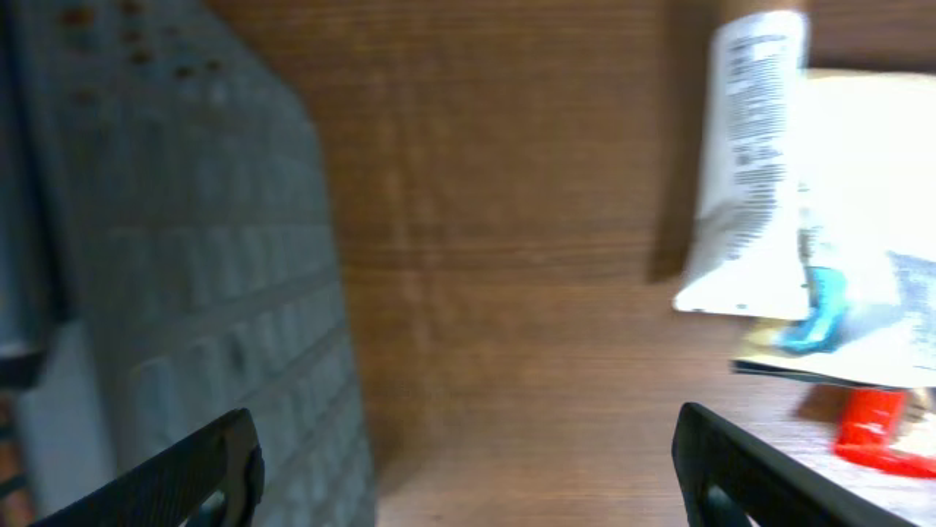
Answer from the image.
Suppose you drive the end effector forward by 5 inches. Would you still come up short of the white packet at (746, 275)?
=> yes
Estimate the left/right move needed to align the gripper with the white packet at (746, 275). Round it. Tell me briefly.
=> Maybe 7 inches right.
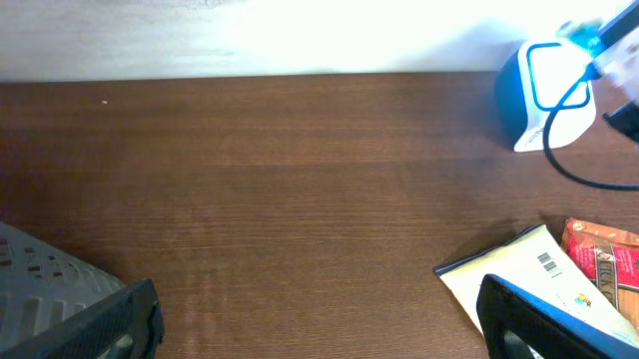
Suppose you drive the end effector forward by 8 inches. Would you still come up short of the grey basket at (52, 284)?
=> no
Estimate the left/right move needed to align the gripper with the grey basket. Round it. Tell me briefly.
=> Maybe 7 inches left.
